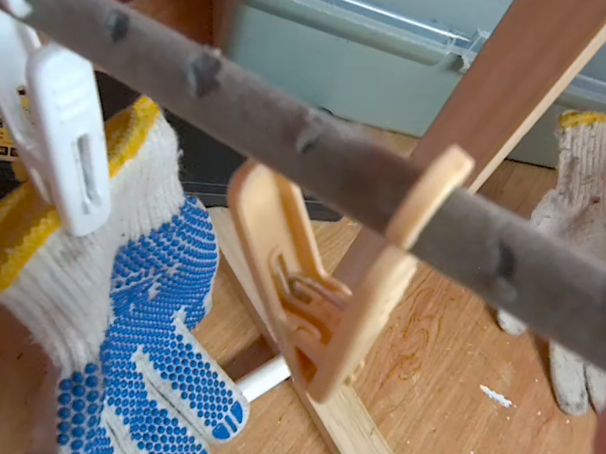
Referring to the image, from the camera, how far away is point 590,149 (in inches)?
15.89

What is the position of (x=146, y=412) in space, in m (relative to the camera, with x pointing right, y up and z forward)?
(-0.064, -0.073, 0.250)

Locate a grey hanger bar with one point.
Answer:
(599,310)

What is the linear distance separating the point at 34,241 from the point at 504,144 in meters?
0.150

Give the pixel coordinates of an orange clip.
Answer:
[302, 289]

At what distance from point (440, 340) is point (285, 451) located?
147 millimetres

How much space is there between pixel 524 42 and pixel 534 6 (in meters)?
0.010

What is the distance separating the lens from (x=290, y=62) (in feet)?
1.406

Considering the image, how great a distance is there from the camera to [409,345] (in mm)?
412

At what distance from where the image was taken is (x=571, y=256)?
87 millimetres

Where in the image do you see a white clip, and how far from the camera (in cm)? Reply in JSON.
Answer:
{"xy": [52, 129], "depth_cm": 14.8}

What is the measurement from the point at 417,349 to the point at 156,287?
24.1 cm

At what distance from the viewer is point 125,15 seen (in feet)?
0.392

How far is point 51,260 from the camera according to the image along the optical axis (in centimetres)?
17.9

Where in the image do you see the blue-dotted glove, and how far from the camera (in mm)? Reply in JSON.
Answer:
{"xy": [134, 345], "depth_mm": 233}

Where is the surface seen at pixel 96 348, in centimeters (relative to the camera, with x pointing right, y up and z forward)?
(-6.8, -3.9, 20.3)

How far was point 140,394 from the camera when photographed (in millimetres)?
246

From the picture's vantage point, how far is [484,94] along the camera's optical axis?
0.193 metres
